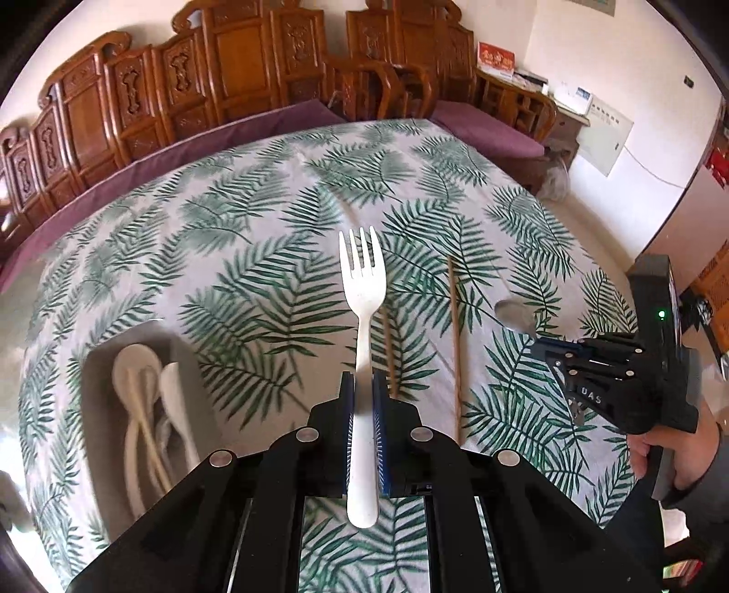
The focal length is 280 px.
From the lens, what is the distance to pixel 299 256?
0.30m

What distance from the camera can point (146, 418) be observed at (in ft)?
0.58

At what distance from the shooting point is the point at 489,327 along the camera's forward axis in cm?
26.6

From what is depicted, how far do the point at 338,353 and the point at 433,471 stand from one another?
0.18m

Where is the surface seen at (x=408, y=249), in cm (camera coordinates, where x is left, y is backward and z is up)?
(-5.1, -31.5, 7.1)

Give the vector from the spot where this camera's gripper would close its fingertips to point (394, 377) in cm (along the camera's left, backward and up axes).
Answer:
(-2.6, -10.2, -2.2)

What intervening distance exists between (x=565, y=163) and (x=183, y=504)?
1.95 m

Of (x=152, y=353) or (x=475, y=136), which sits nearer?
(x=152, y=353)

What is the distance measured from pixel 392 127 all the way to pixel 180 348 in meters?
0.59

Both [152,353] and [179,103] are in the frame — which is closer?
[152,353]

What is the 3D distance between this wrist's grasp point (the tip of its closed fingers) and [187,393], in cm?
13.9

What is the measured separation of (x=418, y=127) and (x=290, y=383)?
24.03 inches

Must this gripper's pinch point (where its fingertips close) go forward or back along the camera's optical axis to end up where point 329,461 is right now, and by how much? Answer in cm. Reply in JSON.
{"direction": "back", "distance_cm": 5.8}

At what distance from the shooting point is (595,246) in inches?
45.12

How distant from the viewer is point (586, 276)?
0.32 metres

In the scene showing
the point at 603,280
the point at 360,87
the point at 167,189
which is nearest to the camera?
the point at 603,280

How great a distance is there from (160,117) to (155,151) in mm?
150

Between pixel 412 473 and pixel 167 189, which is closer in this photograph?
pixel 412 473

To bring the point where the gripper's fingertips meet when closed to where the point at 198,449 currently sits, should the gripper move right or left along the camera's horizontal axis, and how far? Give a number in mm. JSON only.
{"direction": "left", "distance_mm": 108}

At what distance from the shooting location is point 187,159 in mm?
660

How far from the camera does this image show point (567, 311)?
28.3 centimetres

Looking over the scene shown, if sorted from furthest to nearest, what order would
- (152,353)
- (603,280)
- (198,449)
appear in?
(603,280) → (152,353) → (198,449)

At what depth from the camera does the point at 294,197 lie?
1.184 ft

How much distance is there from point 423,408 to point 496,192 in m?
0.38

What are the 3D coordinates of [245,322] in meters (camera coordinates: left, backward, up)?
(0.115, -0.254, -0.011)

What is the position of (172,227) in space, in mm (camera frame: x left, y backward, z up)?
(280, -326, 121)

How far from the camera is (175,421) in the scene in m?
0.18
